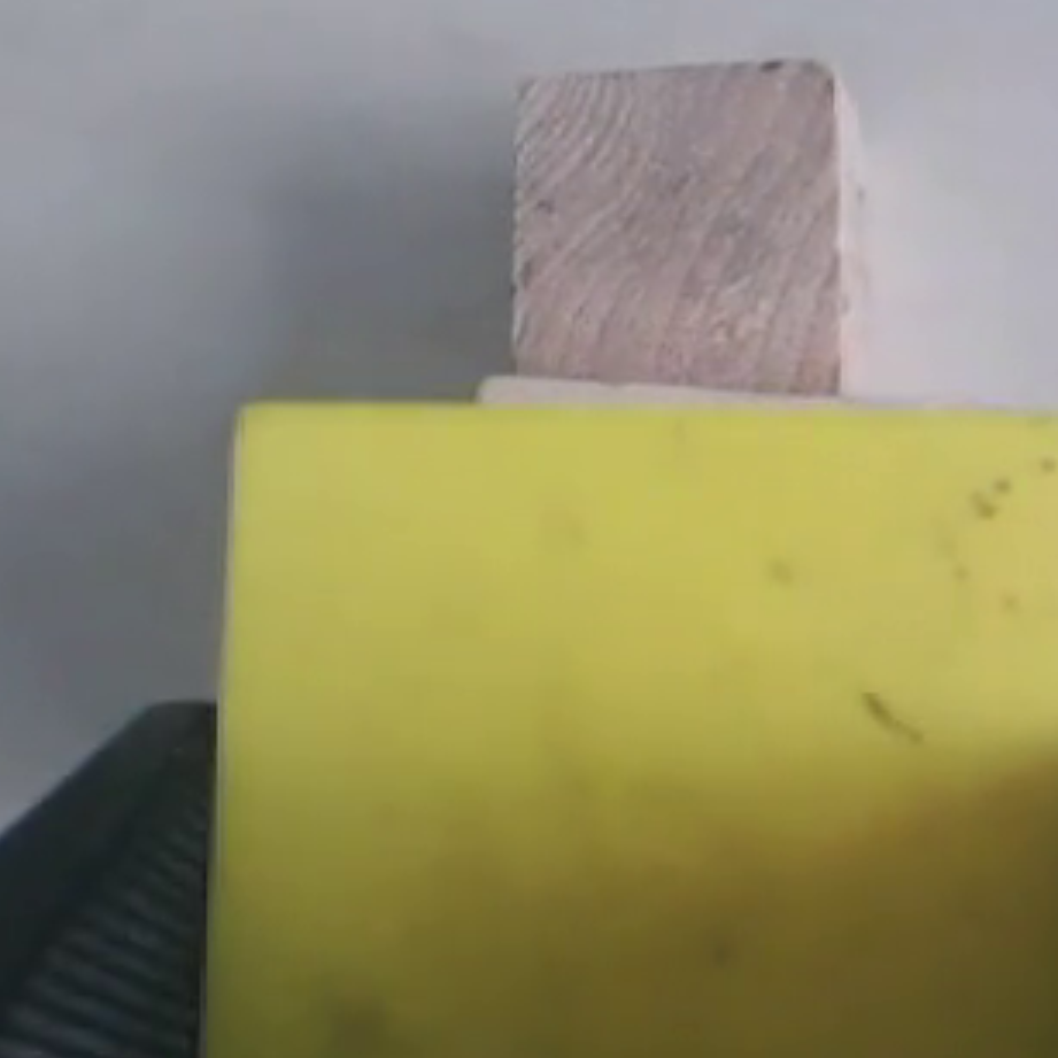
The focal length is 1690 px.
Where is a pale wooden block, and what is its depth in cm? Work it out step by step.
Location: (690, 201)
Edges: (518, 229), (856, 229)
Span in the image = 856 - 518 = 338 px
Real span ≈ 5.2 cm
Distance = focal length · real span / span in the image = 1690 · 5.2 / 338 = 26.0 cm
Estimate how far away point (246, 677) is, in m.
0.113
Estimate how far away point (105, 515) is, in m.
0.323
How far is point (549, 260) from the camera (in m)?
0.259
